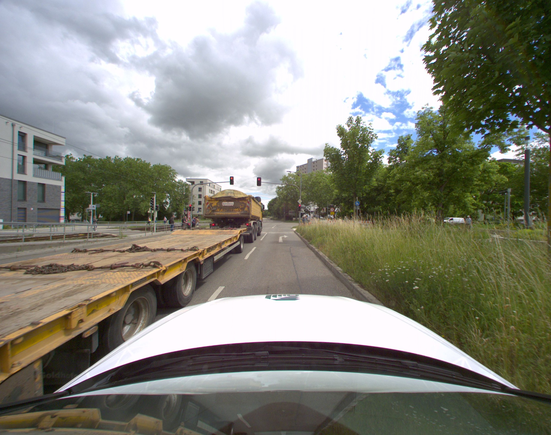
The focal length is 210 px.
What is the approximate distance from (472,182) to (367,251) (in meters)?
17.7

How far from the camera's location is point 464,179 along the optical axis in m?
16.7

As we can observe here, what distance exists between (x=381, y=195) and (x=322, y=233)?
64.5ft

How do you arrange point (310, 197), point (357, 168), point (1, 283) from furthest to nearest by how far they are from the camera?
point (310, 197)
point (357, 168)
point (1, 283)

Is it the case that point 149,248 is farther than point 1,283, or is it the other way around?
point 149,248

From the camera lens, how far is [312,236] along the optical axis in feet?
39.4

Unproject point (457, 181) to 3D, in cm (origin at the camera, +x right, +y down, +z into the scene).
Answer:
(1512, -295, 1754)

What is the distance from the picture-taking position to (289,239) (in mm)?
14194

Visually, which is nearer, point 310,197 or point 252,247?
point 252,247

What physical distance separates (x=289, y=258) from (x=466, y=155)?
705 inches

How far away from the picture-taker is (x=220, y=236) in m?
6.44

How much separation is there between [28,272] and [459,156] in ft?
74.7

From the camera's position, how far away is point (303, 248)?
32.6 ft

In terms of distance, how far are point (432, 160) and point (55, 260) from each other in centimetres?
2187

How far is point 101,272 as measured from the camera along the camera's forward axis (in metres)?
2.39

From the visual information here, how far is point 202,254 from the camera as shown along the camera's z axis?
14.1 ft

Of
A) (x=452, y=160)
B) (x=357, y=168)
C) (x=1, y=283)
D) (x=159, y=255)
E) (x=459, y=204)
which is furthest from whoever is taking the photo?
(x=459, y=204)

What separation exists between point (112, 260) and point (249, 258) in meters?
4.90

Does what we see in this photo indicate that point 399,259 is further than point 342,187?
No

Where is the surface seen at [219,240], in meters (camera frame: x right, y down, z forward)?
(-1.58, 0.63, 5.45)

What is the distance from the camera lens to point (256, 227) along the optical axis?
13.6 metres

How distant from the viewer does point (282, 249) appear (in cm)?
994

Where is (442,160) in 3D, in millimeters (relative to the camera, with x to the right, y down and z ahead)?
(13372, -4524, 16902)
